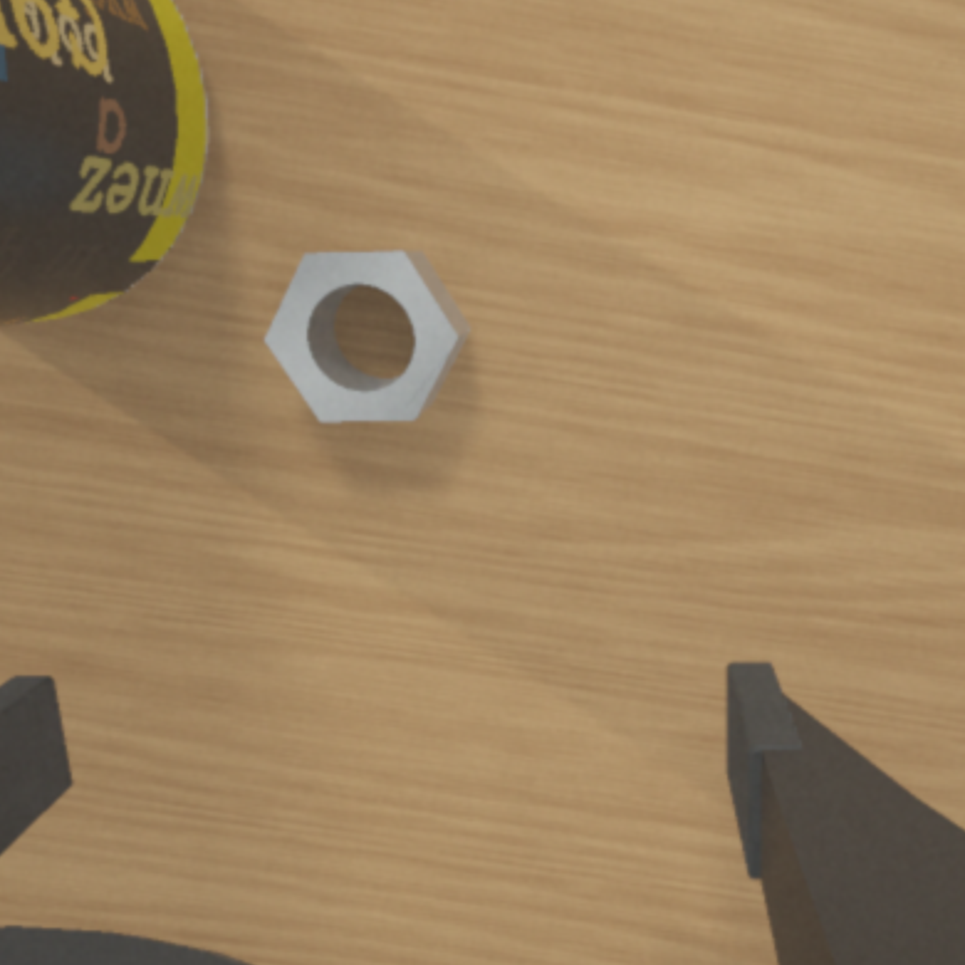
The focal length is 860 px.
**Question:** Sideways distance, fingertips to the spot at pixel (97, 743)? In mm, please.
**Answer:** Roughly 66 millimeters left for the spot at pixel (97, 743).

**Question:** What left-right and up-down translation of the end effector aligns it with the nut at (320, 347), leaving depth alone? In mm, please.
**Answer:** 15 millimeters left and 51 millimeters up in the tool frame.

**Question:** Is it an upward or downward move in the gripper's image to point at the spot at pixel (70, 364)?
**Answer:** It's up.

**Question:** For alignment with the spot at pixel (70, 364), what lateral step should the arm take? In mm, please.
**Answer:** Something like 61 millimeters left.

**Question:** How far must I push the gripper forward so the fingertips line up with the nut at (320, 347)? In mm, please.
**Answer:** 25 millimeters more.

